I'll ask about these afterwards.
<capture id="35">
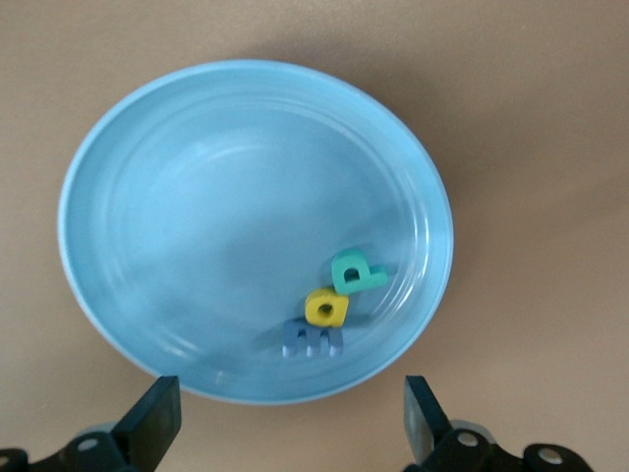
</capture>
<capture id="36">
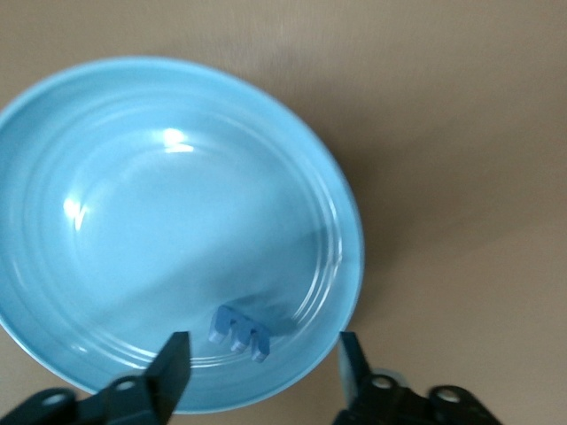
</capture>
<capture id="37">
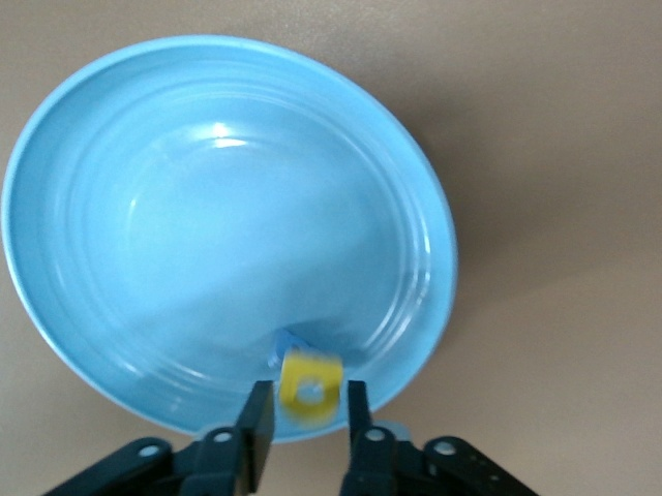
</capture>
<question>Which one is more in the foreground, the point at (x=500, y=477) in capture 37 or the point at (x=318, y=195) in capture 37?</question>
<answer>the point at (x=500, y=477) in capture 37</answer>
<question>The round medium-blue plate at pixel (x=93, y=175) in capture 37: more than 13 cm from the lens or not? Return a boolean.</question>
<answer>true</answer>
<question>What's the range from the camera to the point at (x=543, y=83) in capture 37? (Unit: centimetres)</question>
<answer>16.5 cm</answer>
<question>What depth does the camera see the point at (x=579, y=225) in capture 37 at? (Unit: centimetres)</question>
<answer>18.9 cm</answer>
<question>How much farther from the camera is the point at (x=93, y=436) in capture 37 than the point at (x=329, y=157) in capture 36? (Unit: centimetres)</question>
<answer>9.7 cm</answer>
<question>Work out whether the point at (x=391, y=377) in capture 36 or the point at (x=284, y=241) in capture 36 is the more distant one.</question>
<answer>the point at (x=284, y=241) in capture 36</answer>
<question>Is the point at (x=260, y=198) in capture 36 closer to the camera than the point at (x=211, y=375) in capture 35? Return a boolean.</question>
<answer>true</answer>
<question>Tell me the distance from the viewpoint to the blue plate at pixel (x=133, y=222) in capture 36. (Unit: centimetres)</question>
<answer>18.5 cm</answer>
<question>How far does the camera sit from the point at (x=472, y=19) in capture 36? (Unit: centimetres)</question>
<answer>15.8 cm</answer>
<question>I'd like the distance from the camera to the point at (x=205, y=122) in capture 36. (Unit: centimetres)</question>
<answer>16.6 cm</answer>
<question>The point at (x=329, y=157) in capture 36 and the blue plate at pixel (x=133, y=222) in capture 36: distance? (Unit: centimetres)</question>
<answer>11.0 cm</answer>
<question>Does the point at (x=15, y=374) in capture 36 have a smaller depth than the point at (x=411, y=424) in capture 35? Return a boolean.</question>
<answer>false</answer>
